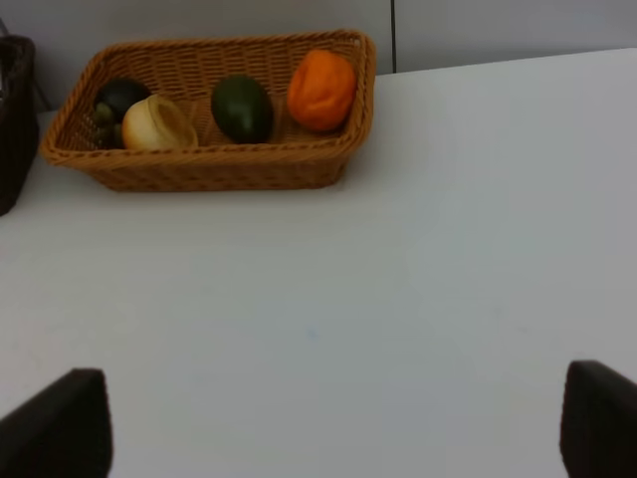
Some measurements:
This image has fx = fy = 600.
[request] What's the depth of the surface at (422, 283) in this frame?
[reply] 46.3 cm.
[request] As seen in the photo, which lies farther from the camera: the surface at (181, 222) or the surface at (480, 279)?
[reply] The surface at (181, 222).
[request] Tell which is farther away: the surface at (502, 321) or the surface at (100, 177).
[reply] The surface at (100, 177).
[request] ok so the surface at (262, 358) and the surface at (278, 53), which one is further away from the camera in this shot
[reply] The surface at (278, 53).
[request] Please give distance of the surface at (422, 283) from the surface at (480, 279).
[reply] 4.3 cm.
